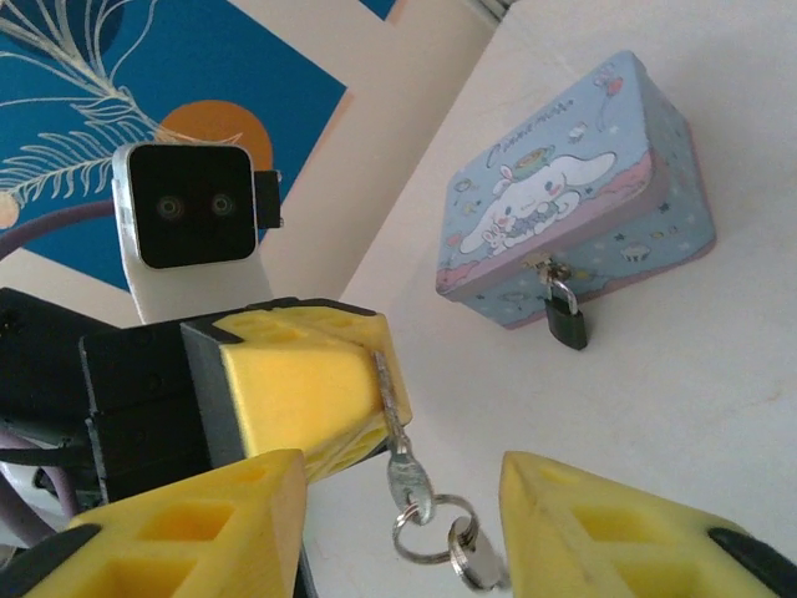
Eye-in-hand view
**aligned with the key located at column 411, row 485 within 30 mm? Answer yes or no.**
Yes

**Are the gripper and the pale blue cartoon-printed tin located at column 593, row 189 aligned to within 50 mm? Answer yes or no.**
No

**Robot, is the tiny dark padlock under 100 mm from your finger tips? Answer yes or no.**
No

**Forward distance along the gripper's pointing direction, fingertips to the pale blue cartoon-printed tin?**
214 mm

